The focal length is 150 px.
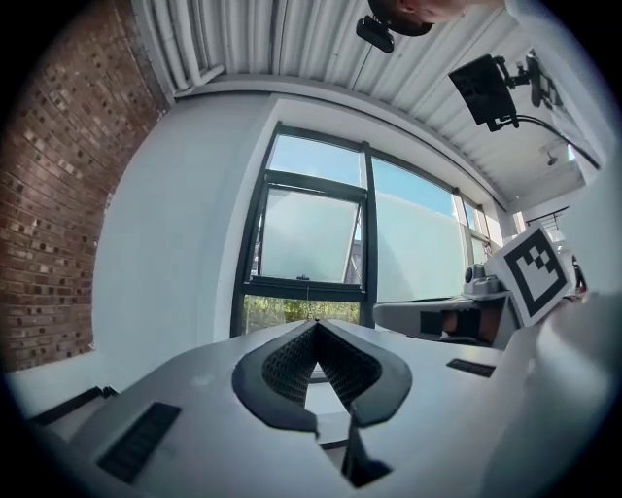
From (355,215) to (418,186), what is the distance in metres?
1.045

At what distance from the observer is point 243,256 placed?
878 mm

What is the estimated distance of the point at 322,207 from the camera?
1.242 m

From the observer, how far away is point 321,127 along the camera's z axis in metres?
1.220

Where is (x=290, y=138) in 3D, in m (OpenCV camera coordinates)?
(-0.238, -1.097, 1.257)

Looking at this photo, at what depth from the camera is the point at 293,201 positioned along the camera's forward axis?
119.1cm

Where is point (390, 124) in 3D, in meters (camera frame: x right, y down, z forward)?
(0.763, -1.240, 1.117)

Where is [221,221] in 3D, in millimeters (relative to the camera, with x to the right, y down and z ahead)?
(-457, -134, 648)

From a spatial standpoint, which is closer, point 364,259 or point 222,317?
point 222,317

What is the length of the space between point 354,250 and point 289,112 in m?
1.423

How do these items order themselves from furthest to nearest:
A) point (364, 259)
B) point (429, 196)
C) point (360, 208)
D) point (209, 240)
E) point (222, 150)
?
point (429, 196)
point (360, 208)
point (364, 259)
point (222, 150)
point (209, 240)

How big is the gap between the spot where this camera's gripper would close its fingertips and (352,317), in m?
1.136

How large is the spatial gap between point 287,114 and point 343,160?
70.7 centimetres

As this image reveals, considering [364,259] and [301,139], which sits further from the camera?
[301,139]

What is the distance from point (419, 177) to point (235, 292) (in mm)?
2287

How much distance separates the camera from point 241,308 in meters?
0.868

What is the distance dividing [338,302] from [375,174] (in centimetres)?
128.4

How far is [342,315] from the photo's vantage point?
1.084 metres

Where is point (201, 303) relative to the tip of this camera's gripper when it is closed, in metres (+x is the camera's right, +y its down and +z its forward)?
(-0.522, 0.201, 0.444)

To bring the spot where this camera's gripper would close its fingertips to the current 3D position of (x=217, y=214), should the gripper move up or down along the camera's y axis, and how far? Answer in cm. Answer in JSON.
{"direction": "up", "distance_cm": 22.4}

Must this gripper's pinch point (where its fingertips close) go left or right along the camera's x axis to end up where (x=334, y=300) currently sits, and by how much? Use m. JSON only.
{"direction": "right", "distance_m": 0.135}

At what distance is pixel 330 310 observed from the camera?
107.8 cm

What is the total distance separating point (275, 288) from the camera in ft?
2.975

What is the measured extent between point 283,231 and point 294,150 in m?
0.789

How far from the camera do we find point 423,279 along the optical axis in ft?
4.079

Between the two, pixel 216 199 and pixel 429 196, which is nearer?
pixel 216 199

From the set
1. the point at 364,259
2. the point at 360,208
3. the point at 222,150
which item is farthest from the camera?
the point at 360,208
